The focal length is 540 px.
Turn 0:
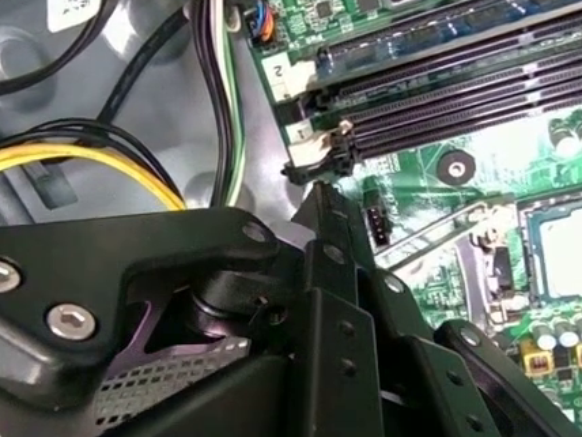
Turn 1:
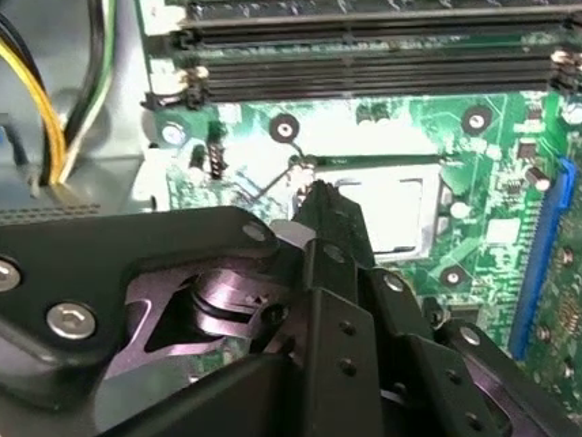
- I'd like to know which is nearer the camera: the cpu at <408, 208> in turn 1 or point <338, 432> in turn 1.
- Point <338, 432> in turn 1
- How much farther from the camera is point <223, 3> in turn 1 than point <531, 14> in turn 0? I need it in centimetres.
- 6 centimetres
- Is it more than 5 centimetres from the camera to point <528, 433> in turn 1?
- Yes
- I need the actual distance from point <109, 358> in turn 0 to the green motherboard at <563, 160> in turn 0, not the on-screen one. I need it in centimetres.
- 15 centimetres
